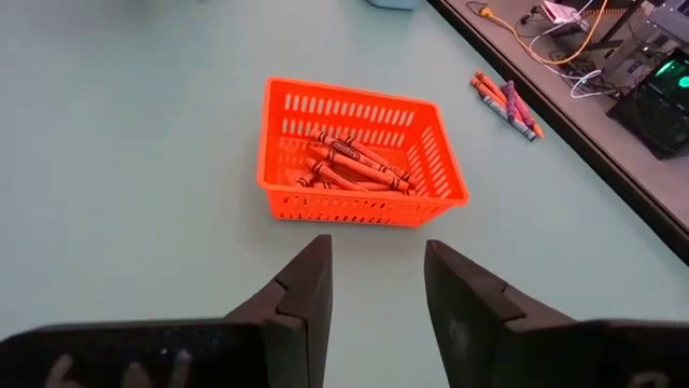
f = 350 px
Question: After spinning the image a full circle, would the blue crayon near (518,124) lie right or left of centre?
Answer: right

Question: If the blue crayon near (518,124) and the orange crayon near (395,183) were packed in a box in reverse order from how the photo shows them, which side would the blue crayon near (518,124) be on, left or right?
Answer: left

